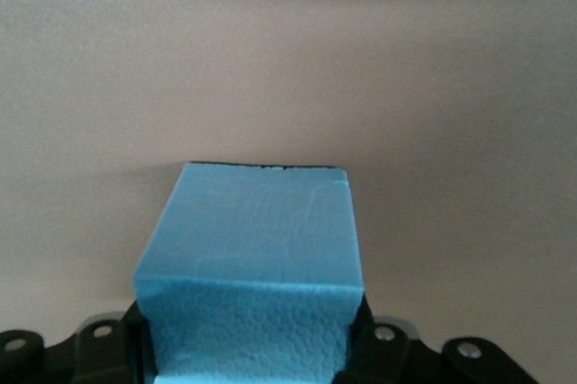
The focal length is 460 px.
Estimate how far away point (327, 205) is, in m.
0.141
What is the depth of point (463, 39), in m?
0.141
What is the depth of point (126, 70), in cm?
15.0
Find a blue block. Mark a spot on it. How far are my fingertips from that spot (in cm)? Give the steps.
Where the fingertips would meet: at (256, 308), depth ≈ 16.4 cm
Blue block: at (249, 275), depth ≈ 11.5 cm
Forward = object depth − fingertip depth = 11.5 − 16.4 = -4.9 cm
Right of the fingertips ≈ 0.1 cm
Down from the fingertips ≈ -2.7 cm
Straight-line distance = √(forward² + right² + down²) = √((-4.9)² + 0.1² + (-2.7)²) = 5.6 cm
